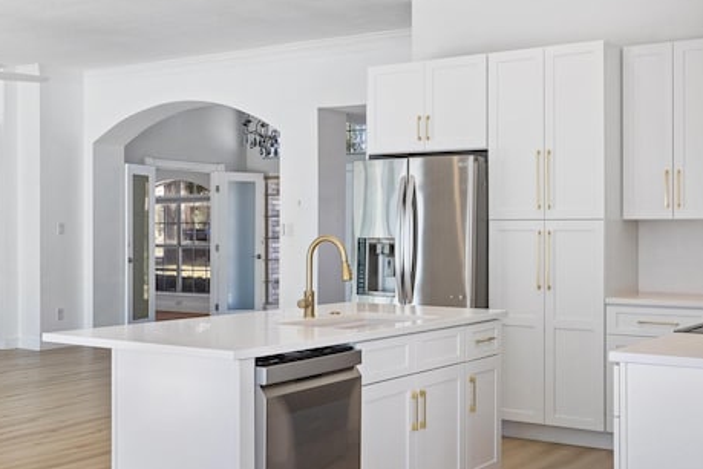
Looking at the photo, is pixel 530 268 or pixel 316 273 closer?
pixel 530 268

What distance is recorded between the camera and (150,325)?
3376 millimetres

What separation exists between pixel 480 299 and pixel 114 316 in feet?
17.4

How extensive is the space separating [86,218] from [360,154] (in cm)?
439

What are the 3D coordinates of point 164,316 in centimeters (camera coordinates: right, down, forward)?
(-248, 109, 1226)

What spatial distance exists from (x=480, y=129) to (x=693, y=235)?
1.37 m

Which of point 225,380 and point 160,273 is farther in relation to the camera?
point 160,273

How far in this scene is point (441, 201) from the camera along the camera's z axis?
5.49m

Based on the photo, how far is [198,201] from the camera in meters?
12.6

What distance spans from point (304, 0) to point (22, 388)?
141 inches

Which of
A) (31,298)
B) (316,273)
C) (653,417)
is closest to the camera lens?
(653,417)

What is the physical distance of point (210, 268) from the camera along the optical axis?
12.2 meters

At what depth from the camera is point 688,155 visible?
16.7 ft

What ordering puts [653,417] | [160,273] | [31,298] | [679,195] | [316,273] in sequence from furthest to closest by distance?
1. [160,273]
2. [31,298]
3. [316,273]
4. [679,195]
5. [653,417]

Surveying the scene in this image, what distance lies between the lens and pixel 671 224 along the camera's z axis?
5.48 meters

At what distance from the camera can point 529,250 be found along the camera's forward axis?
17.7 feet

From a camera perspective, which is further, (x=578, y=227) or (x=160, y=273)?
(x=160, y=273)

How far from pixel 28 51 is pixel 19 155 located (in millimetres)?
1339

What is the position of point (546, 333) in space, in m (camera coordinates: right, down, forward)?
(1.12, 0.57, 5.35)

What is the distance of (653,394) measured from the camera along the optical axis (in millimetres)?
2614

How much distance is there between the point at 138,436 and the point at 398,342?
1042 millimetres

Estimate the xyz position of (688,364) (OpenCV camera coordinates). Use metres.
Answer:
(0.92, 0.35, 2.55)

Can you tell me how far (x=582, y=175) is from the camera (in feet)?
17.1
